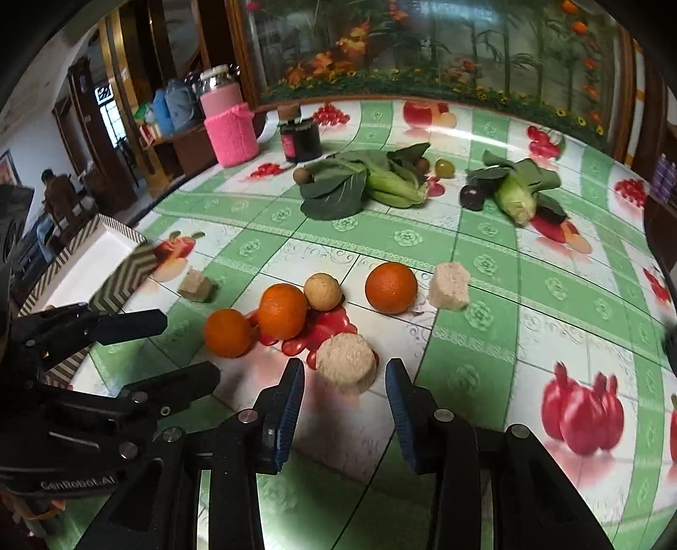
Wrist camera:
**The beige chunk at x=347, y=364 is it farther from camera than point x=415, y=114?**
No.

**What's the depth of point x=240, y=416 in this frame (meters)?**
0.076 m.

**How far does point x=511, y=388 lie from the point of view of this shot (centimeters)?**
12.1 cm.

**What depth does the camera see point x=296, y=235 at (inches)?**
8.9 in.

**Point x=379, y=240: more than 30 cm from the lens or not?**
No.

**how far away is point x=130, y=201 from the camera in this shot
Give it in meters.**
2.474 m.

